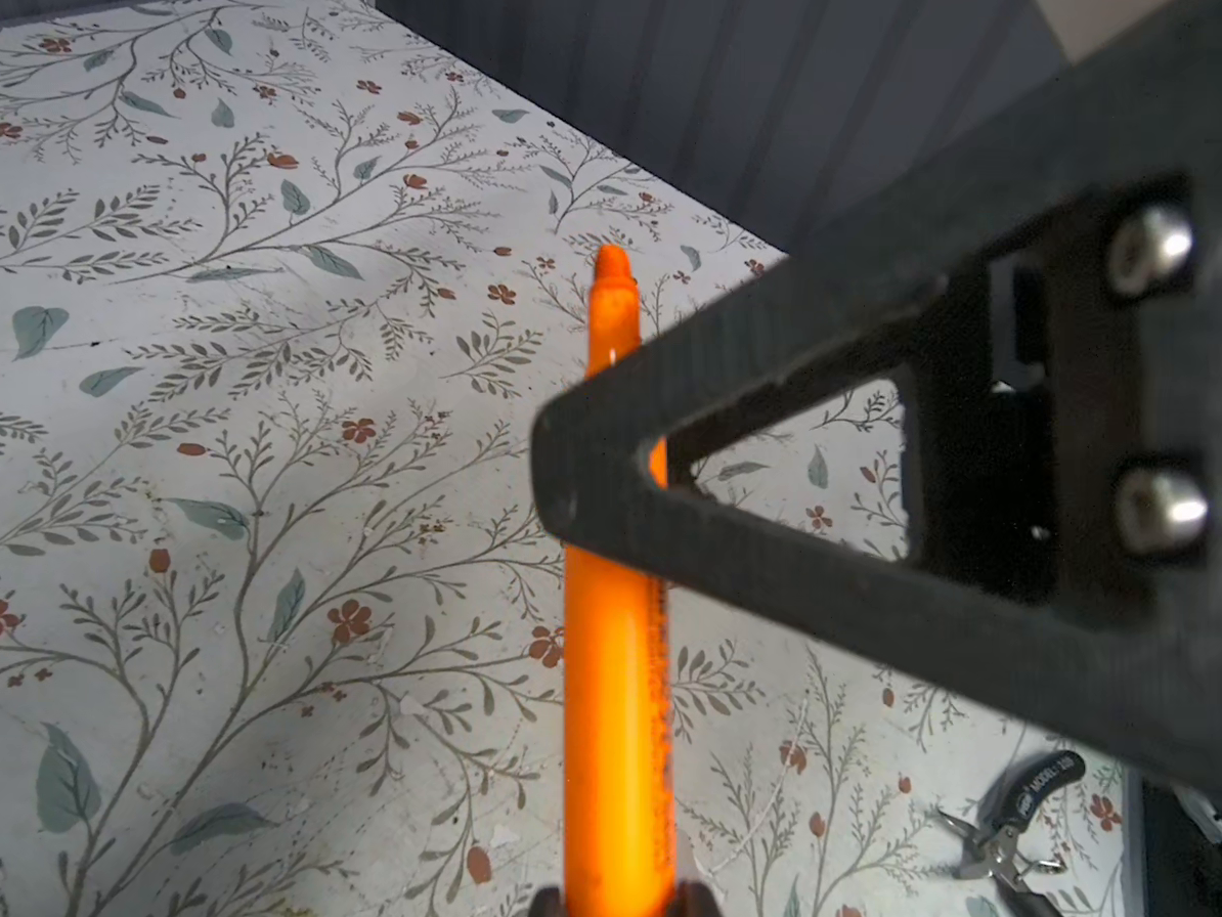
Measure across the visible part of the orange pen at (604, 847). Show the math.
True size ~ 1.4 cm
Endpoints: (565, 847), (673, 847)
Size in pixels = 673 - 565 = 108 px
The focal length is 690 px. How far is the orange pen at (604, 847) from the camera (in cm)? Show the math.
Distance from the camera = focal length * true size / size in pixels = 690 * 1.4 / 108 = 8.9 cm
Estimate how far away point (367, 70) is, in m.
0.488
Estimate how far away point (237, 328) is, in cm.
31.8
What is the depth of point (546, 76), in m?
0.589
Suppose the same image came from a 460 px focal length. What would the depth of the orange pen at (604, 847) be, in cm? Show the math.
Distance from the camera = focal length * true size / size in pixels = 460 * 1.4 / 108 = 6.0 cm
